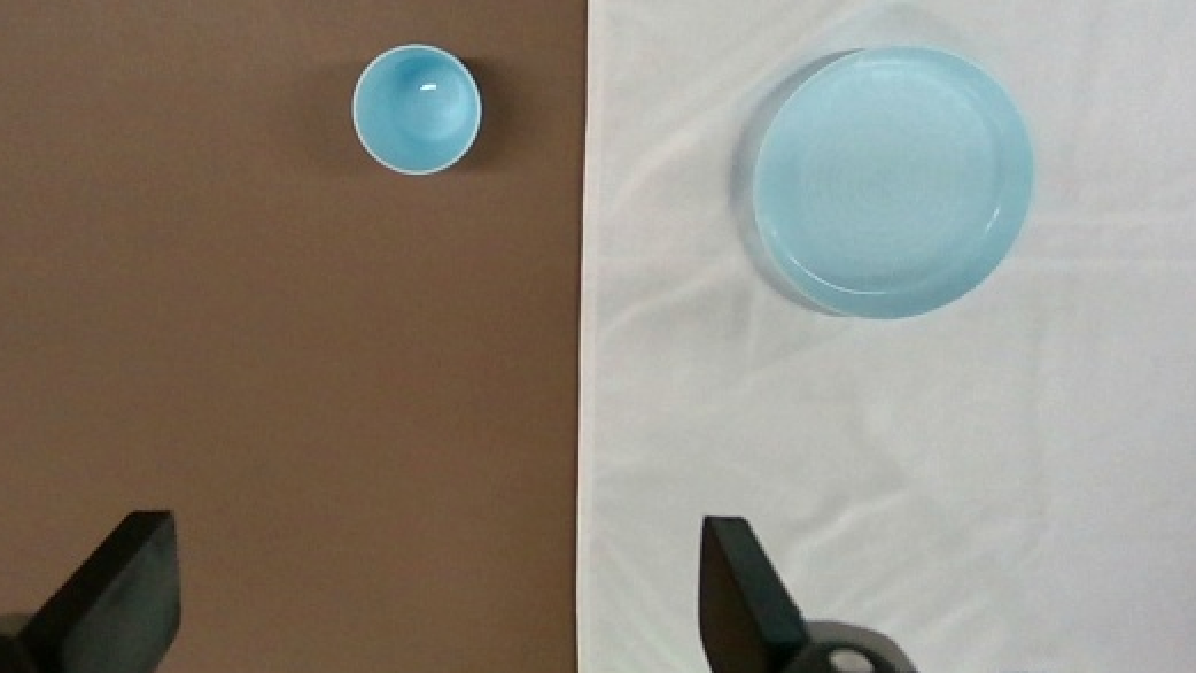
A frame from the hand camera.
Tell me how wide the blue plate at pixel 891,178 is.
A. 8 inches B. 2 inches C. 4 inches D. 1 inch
A
